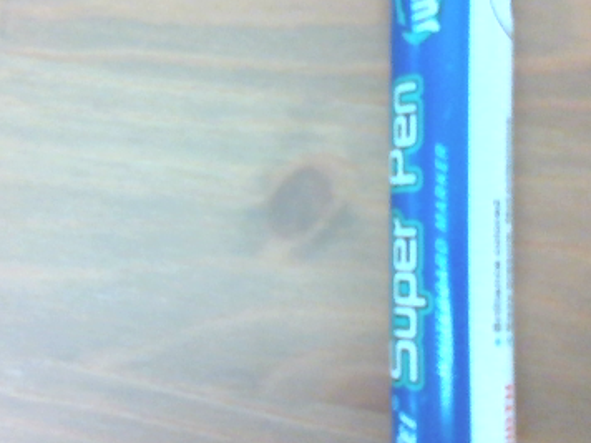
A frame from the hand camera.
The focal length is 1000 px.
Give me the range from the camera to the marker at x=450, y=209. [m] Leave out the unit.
0.136
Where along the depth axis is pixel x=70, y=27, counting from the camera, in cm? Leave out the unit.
15.0
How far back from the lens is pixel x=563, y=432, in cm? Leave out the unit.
15.4
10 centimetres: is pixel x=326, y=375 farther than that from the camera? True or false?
true
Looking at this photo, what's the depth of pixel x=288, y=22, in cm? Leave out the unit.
15.2
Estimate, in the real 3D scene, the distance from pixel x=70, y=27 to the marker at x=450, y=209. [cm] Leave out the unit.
6.3
